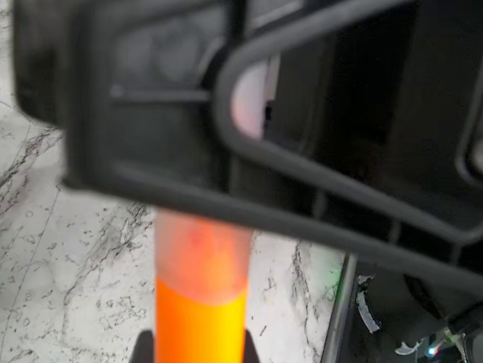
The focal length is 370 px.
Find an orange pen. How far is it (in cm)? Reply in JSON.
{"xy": [199, 346], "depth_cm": 5.8}
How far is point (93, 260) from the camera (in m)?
0.307
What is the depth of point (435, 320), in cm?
31.7
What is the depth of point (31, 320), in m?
0.261
